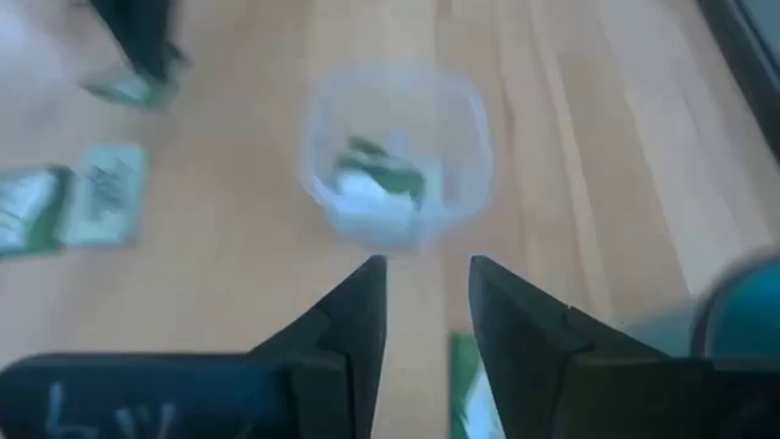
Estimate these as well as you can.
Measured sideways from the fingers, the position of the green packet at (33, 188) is 199 millimetres to the left.
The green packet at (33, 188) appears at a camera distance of 208 millimetres.
